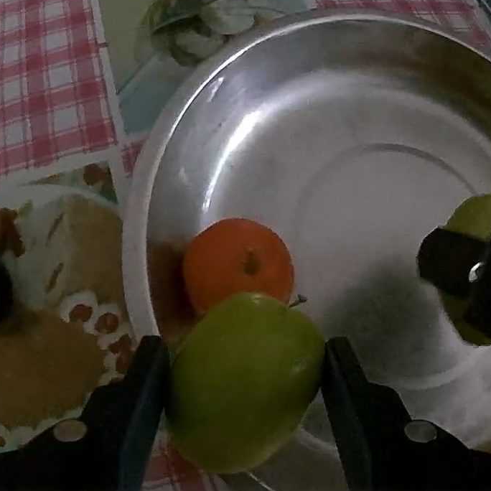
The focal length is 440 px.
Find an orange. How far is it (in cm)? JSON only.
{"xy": [237, 255], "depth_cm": 14.7}
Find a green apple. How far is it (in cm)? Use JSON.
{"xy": [245, 372], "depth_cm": 10.3}
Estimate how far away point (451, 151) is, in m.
0.21
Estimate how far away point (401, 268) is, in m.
0.19
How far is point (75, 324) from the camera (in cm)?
16.5
